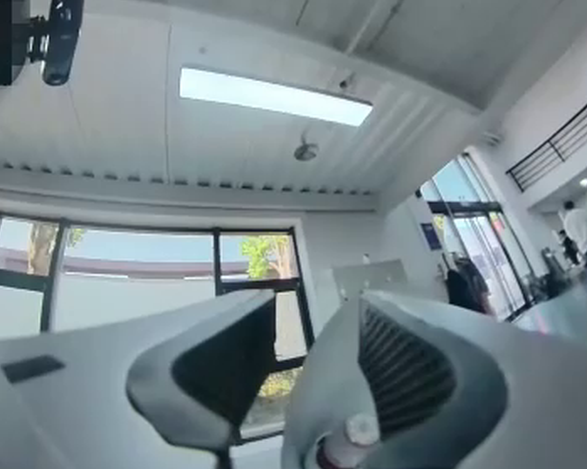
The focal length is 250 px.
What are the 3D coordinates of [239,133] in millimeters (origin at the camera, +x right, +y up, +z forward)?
(-452, 799, 1926)

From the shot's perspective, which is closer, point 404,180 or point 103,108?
point 103,108

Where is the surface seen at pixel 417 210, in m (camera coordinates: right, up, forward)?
(1.933, 0.305, 3.682)

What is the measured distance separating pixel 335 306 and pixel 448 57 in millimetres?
2276

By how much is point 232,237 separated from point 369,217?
1.756 metres

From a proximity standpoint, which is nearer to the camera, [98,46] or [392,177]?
[98,46]

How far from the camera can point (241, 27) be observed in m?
0.981

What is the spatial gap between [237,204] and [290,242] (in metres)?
0.827

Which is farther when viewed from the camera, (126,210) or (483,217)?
(483,217)

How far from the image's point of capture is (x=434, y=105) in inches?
73.39

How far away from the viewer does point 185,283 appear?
8.539 feet

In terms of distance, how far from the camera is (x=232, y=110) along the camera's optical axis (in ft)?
5.497

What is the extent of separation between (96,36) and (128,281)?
218.9 cm

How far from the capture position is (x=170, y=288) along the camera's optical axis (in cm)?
254.1

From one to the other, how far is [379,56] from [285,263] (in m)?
2.342

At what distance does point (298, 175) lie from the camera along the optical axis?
8.666 ft

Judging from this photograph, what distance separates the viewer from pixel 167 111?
62.88 inches

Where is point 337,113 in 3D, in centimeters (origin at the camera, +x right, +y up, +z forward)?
(26.7, 74.1, 142.1)

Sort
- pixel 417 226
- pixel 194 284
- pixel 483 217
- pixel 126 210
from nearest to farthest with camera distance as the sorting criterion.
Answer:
pixel 126 210
pixel 194 284
pixel 417 226
pixel 483 217

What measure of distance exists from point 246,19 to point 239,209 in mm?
1927

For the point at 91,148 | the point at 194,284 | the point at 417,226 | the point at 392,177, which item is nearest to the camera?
the point at 91,148

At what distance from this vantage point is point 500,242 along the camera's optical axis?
3930 mm

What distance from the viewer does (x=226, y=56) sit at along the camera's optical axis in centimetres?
126.3
